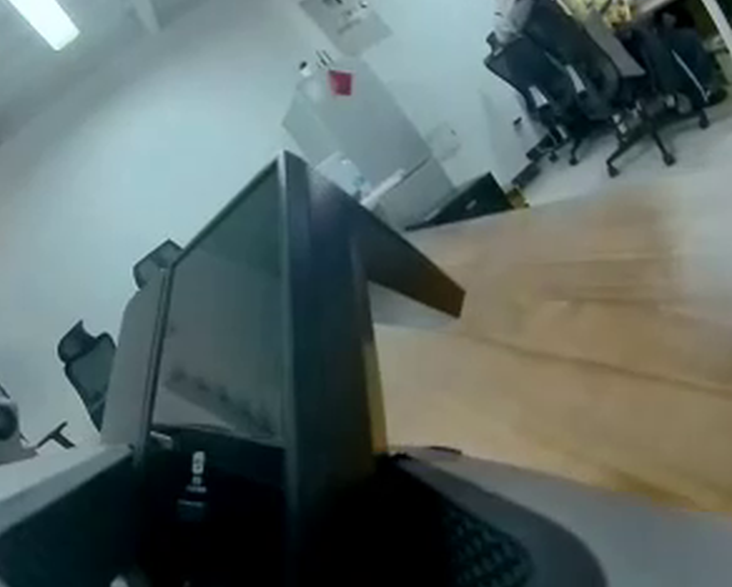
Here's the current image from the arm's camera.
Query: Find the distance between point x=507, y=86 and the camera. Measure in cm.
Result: 293.8 cm
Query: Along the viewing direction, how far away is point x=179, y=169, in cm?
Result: 225.7 cm
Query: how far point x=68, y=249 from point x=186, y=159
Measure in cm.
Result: 106.9 cm
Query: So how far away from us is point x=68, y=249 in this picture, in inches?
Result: 80.7 in
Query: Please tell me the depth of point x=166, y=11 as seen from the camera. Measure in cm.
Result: 212.2 cm
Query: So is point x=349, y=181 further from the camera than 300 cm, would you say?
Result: No
